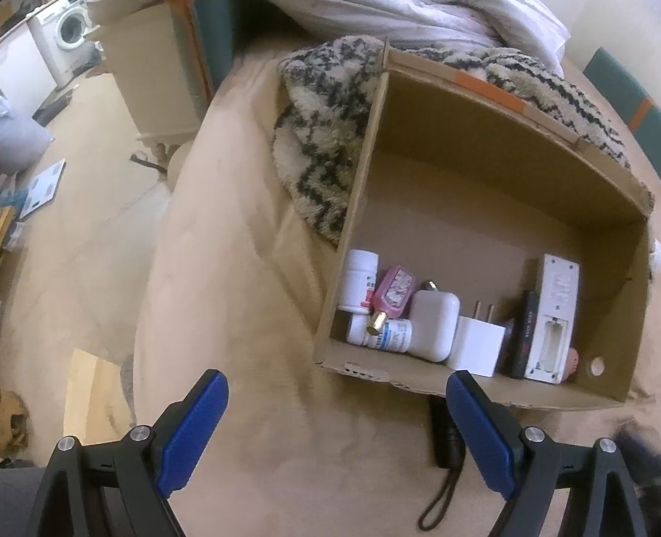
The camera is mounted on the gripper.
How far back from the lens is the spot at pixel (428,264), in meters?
Roughly 0.247 m from the viewpoint.
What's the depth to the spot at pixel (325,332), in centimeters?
About 14.3 cm from the camera.
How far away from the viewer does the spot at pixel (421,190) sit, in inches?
10.0 in, roughly.
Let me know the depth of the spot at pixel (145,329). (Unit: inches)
8.9 in or so.
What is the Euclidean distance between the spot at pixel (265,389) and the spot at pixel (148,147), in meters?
1.004 m
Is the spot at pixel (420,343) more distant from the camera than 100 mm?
yes
